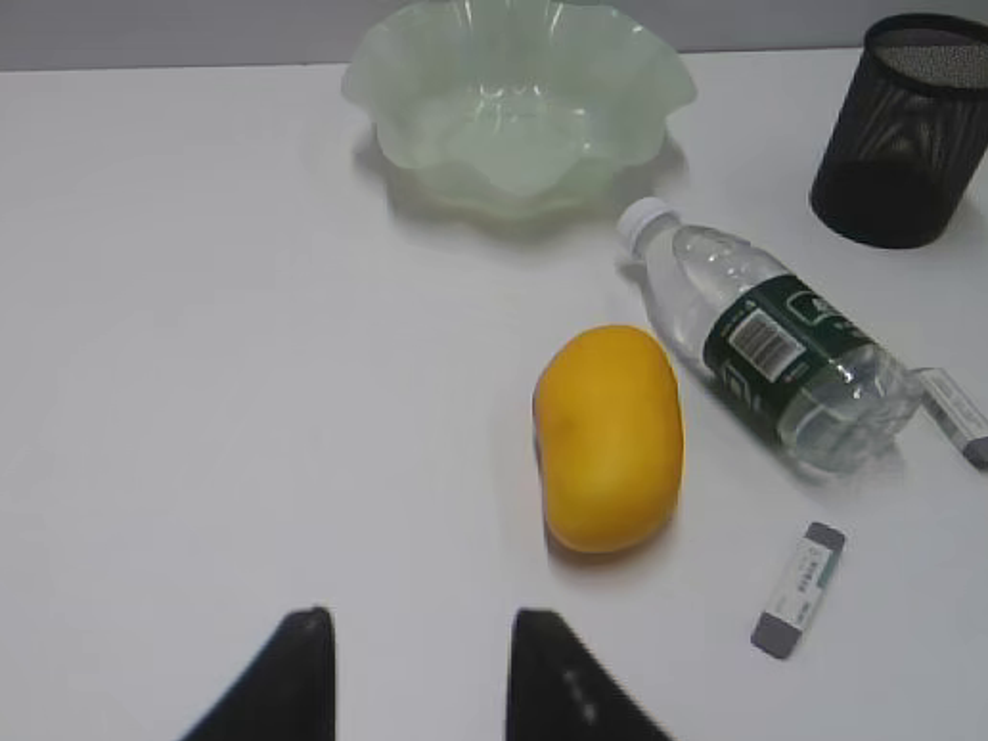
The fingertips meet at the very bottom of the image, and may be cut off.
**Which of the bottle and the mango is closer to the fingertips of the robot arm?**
the mango

